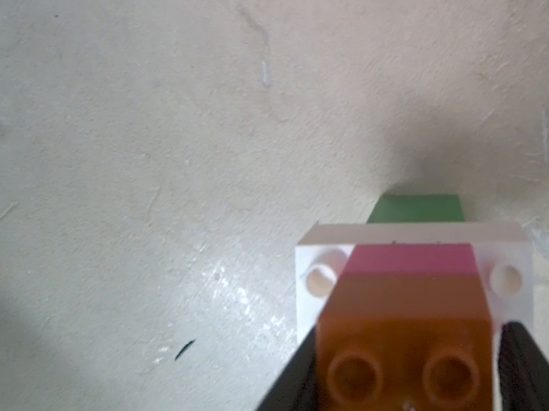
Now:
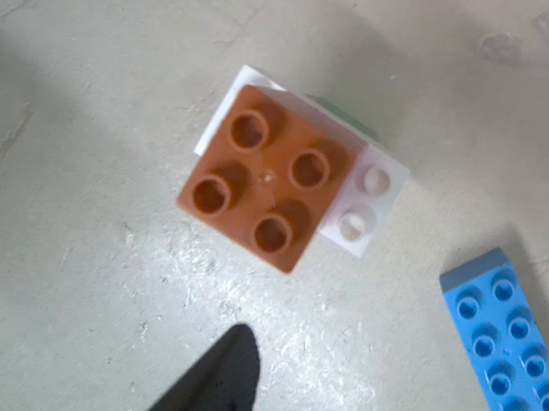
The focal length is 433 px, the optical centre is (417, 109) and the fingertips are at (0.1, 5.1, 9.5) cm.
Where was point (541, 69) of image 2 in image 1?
[537, 286]
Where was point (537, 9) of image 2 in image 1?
[530, 216]
